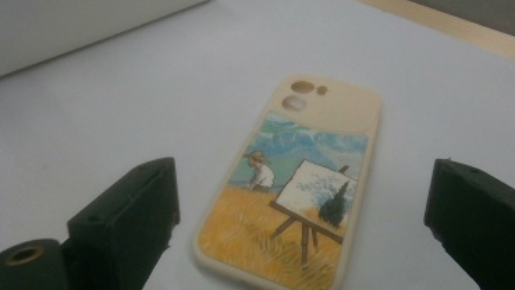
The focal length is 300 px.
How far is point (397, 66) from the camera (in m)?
0.277
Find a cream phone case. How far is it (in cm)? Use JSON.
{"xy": [273, 239], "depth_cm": 15.4}
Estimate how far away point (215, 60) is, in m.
0.281
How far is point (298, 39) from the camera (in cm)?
30.5
